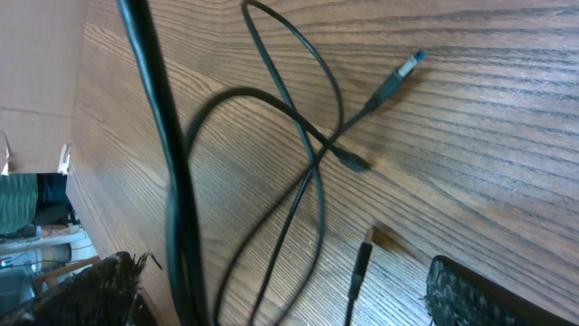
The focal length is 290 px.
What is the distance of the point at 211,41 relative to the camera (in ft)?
1.116

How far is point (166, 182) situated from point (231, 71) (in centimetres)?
19.2

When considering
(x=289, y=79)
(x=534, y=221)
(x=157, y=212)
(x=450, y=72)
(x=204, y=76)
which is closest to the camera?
(x=534, y=221)

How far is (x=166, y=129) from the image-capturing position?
70 mm

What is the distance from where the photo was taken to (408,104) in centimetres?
19.8

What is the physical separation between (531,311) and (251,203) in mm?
252

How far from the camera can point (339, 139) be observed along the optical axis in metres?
0.231

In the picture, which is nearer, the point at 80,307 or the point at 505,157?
the point at 80,307

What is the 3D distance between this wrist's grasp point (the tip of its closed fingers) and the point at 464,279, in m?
0.050

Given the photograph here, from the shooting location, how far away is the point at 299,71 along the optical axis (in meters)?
0.256

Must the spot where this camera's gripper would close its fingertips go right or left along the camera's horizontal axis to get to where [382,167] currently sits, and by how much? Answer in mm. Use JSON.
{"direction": "right", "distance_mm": 68}

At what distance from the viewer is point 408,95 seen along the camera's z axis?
7.77 inches

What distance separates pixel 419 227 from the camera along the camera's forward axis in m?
0.194

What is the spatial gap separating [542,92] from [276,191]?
20.0 cm

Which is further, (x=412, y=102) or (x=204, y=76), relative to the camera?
(x=204, y=76)

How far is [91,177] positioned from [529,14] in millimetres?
722

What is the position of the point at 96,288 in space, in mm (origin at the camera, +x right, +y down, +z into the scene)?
(-50, 33, 76)

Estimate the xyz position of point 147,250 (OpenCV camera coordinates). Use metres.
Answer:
(-0.217, 0.138, 0.452)

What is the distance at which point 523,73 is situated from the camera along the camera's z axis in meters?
0.158

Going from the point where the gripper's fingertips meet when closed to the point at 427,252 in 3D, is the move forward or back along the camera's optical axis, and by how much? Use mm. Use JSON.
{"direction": "forward", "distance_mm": 96}

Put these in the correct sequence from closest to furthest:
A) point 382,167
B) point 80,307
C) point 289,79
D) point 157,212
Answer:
point 80,307, point 382,167, point 289,79, point 157,212

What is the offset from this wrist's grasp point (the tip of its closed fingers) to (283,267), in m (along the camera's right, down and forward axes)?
(-0.003, 0.063, 0.176)

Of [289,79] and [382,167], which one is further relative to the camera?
[289,79]

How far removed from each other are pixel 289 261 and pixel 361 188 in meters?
0.100

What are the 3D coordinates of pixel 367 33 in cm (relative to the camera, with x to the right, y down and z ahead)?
(6.0, -9.5, 21.6)

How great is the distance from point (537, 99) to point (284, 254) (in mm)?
214

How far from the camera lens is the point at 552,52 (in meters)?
0.151
